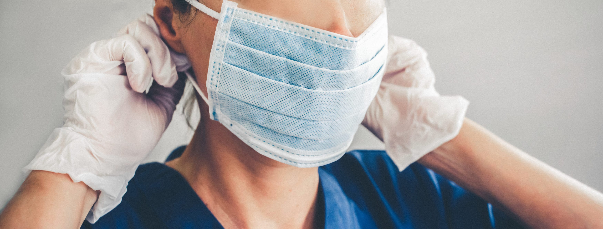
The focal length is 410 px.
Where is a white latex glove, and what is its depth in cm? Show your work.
Position in the image: (114, 111)
Opposite edges: (87, 217), (154, 22)
Apparent size = √((154 - 87)² + (217 - 22)²) = 206 px
True size ≈ 17.0 cm
Depth = focal length × true size / apparent size = 410 × 17.0 / 206 = 33.8 cm
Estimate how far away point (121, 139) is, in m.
0.341
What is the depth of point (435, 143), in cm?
43.0
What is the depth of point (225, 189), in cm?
39.4
